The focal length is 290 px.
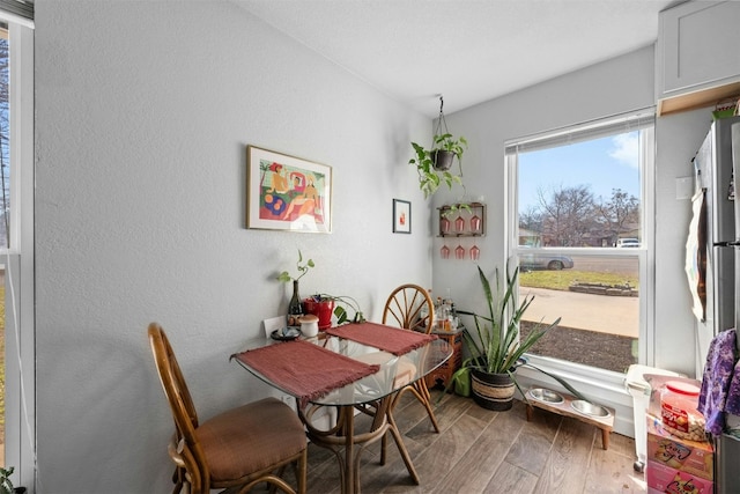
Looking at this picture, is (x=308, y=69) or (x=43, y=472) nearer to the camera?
(x=43, y=472)

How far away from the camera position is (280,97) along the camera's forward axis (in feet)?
5.83

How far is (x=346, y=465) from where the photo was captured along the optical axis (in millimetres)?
1305

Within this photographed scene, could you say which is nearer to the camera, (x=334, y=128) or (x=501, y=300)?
(x=334, y=128)

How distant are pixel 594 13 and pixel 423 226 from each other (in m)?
1.83

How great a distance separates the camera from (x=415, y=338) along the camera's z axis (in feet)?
5.47

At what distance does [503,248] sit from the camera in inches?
99.4

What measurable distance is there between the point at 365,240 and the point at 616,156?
1922mm

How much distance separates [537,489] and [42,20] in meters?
2.98

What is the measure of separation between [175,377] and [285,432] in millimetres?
497

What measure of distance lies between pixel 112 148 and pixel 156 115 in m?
0.24

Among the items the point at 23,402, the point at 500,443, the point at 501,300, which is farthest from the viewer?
the point at 501,300

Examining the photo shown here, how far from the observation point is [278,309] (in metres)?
1.78

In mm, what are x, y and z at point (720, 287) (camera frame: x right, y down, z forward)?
(1309, 151, 1086)

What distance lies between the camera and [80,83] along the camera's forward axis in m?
1.15

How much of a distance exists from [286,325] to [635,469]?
7.09ft

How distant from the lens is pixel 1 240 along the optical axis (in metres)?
1.06

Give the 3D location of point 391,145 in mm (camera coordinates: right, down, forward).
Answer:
(186, -884, 2529)

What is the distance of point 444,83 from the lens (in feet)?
7.65

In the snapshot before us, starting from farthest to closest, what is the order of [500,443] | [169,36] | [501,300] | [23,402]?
[501,300] > [500,443] > [169,36] > [23,402]

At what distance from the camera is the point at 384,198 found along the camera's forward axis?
8.12ft

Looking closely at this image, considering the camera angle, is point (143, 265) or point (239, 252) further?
point (239, 252)

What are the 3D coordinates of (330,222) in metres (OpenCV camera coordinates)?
(-0.28, -0.17, 2.02)
